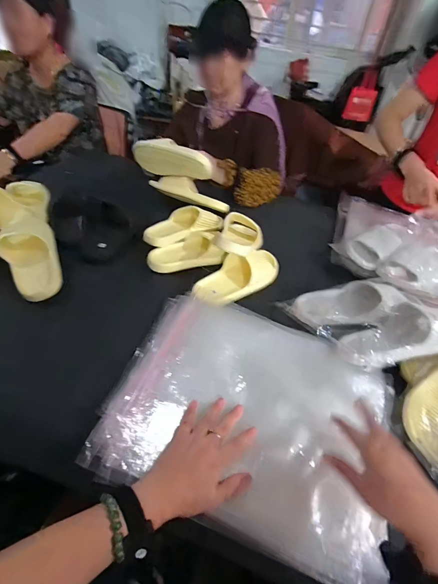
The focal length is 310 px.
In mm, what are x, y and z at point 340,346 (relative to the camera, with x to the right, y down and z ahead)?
(217, 97, 548)

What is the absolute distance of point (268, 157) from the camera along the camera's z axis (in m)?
1.08

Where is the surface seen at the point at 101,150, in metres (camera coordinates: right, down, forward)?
(-0.560, -0.672, 1.464)

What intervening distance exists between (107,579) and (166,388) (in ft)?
0.97

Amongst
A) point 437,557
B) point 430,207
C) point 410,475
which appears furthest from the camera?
point 430,207

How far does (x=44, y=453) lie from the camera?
2.138ft

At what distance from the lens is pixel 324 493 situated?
0.43 m

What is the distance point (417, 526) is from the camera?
28.3 centimetres

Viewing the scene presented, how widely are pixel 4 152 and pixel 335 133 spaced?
136.4 cm

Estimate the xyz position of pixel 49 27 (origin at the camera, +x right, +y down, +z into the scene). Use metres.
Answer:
(-0.654, -1.019, 1.185)

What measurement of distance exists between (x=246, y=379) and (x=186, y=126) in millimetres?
991

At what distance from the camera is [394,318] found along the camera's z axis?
62.8 cm

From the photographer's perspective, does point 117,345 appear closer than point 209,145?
Yes

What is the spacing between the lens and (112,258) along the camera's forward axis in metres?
0.76

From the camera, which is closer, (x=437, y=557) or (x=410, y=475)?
(x=437, y=557)

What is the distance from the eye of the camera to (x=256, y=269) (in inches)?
27.68

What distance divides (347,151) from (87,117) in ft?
3.81

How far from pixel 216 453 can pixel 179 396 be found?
10.5 cm

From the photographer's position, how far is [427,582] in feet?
0.94

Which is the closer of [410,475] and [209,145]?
[410,475]

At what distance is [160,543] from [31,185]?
0.93 m

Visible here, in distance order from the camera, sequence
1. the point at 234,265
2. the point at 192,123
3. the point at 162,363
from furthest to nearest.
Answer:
1. the point at 192,123
2. the point at 234,265
3. the point at 162,363

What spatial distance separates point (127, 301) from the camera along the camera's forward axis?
2.609 feet
